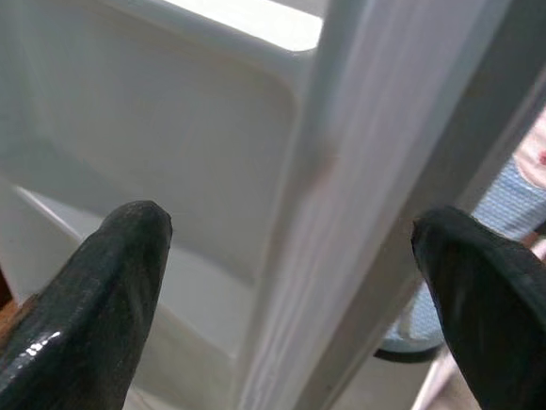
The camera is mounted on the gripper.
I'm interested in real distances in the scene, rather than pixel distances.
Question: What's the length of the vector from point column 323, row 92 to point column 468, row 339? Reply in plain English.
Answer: Point column 323, row 92 and point column 468, row 339 sit about 81 millimeters from each other.

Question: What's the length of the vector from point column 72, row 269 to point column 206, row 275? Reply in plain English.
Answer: Point column 72, row 269 and point column 206, row 275 sit about 242 millimeters from each other.

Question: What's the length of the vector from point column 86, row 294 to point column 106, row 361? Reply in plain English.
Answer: Point column 86, row 294 and point column 106, row 361 sit about 13 millimeters from each other.

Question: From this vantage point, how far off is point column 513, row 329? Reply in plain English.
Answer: From the viewpoint of this photo, point column 513, row 329 is 67 millimeters away.

